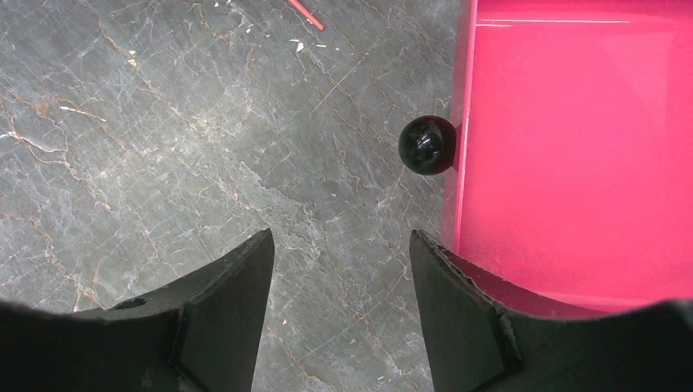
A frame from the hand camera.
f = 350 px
Is the round glossy black knob beyond where the jaws end up after a 8cm advance along their pointing direction? (yes/no) -> no
Sighting down the gripper, is the round glossy black knob within 3cm of that line? (yes/no) -> no
